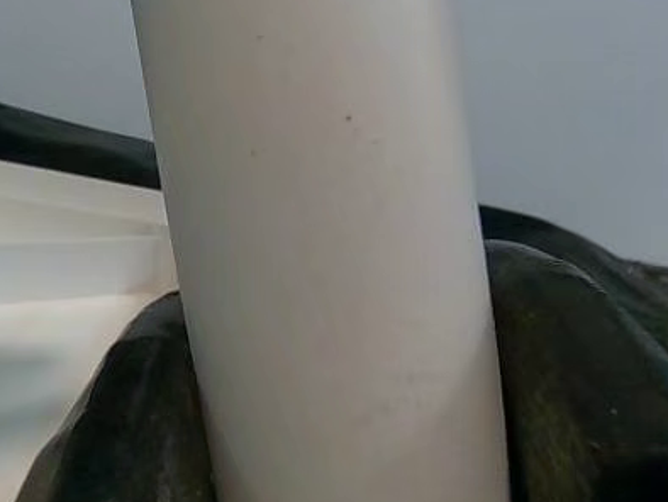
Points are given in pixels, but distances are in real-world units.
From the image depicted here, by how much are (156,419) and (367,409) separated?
20mm

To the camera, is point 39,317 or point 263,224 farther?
point 39,317

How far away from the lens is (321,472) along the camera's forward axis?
2.66 inches

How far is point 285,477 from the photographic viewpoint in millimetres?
69

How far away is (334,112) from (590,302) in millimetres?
31

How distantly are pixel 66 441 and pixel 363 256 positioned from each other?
3.2 centimetres

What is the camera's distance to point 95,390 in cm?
6.8

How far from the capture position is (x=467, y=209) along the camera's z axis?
7.1cm

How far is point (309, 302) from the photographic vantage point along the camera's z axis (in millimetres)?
64

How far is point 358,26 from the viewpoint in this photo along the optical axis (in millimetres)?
63

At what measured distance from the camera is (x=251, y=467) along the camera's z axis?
0.230 ft

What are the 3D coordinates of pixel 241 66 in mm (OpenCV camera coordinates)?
(-9, -17, 64)

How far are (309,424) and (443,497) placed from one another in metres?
0.015

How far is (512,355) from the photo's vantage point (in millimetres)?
73

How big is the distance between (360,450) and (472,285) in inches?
0.77

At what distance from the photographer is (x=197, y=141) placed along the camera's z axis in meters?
0.067

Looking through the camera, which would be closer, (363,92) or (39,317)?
(363,92)

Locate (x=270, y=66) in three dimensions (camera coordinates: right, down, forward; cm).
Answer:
(-0.6, -1.7, 6.2)

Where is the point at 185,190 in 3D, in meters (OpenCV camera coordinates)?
(-0.015, -0.006, 0.069)

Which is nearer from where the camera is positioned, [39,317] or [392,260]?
[392,260]
